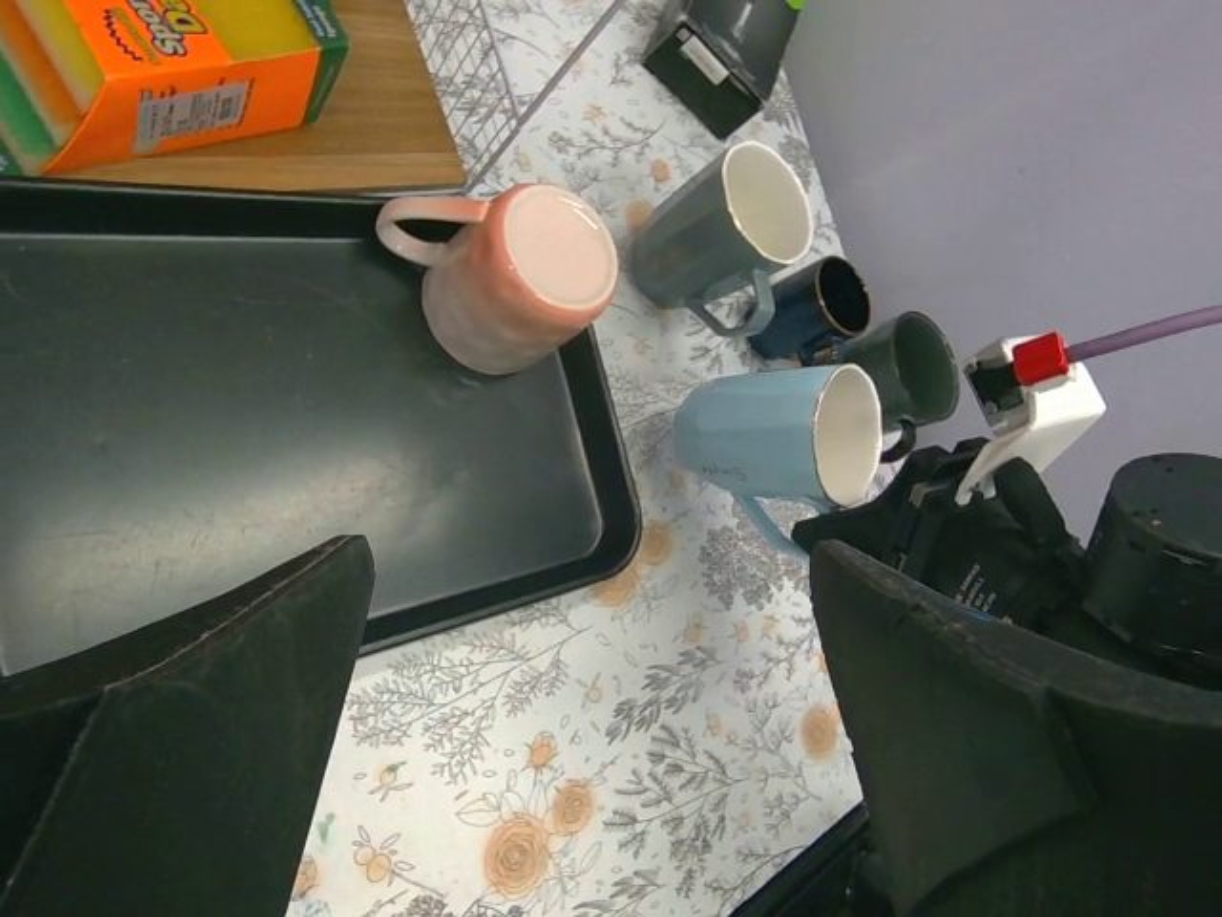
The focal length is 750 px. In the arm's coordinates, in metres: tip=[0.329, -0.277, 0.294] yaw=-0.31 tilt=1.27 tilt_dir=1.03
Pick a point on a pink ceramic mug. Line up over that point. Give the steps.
Pink ceramic mug: at (524, 276)
Spot straight below the gripper: (260, 644)
Offset right in the image ≈ 0.079 m
Offset up in the image ≈ 0.181 m
Image right, in the arm's axes = (cos(yaw), sin(yaw)) = (cos(-0.31), sin(-0.31)) = (0.952, -0.305)
Image up, in the arm's axes = (-sin(yaw), cos(yaw)) = (0.305, 0.952)
Move = offset right · image right + offset up · image up = 0.079 · (0.952, -0.305) + 0.181 · (0.305, 0.952) = (0.130, 0.148) m
New position = tip + move = (0.329, -0.277) + (0.130, 0.148) = (0.459, -0.129) m
Length of the move = √(0.130² + 0.148²) = 0.197 m
Lined up already (within 0.02 m)? 0.197 ≥ 0.02, so no
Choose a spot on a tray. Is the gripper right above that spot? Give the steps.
Tray: at (231, 392)
Spot straight below the gripper: (260, 644)
Offset right in the image ≈ -0.031 m
Offset up in the image ≈ 0.121 m
Image right, in the arm's axes = (cos(yaw), sin(yaw)) = (cos(-0.31), sin(-0.31)) = (0.952, -0.305)
Image up, in the arm's axes = (-sin(yaw), cos(yaw)) = (0.305, 0.952)
Move = offset right · image right + offset up · image up = -0.031 · (0.952, -0.305) + 0.121 · (0.305, 0.952) = (0.007, 0.125) m
New position = tip + move = (0.329, -0.277) + (0.007, 0.125) = (0.336, -0.152) m
Length of the move = √(0.007² + 0.125²) = 0.125 m
Lined up (within 0.02 m)? 0.125 ≥ 0.02, so no
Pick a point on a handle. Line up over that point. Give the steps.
Handle: at (405, 209)
Spot straight below the gripper: (260, 644)
Offset right in the image ≈ 0.030 m
Offset up in the image ≈ 0.226 m
Image right, in the arm's axes = (cos(yaw), sin(yaw)) = (cos(-0.31), sin(-0.31)) = (0.952, -0.305)
Image up, in the arm's axes = (-sin(yaw), cos(yaw)) = (0.305, 0.952)
Move = offset right · image right + offset up · image up = 0.030 · (0.952, -0.305) + 0.226 · (0.305, 0.952) = (0.097, 0.206) m
New position = tip + move = (0.329, -0.277) + (0.097, 0.206) = (0.426, -0.071) m
Length of the move = √(0.097² + 0.206²) = 0.228 m
Lined up already (within 0.02 m)? 0.228 ≥ 0.02, so no
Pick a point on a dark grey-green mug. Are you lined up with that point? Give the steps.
Dark grey-green mug: at (736, 224)
Spot straight below the gripper: (260, 644)
Offset right in the image ≈ 0.208 m
Offset up in the image ≈ 0.250 m
Image right, in the arm's axes = (cos(yaw), sin(yaw)) = (cos(-0.31), sin(-0.31)) = (0.952, -0.305)
Image up, in the arm's axes = (-sin(yaw), cos(yaw)) = (0.305, 0.952)
Move = offset right · image right + offset up · image up = 0.208 · (0.952, -0.305) + 0.250 · (0.305, 0.952) = (0.274, 0.175) m
New position = tip + move = (0.329, -0.277) + (0.274, 0.175) = (0.603, -0.102) m
Length of the move = √(0.274² + 0.175²) = 0.325 m
Lined up (within 0.02 m)? 0.325 ≥ 0.02, so no
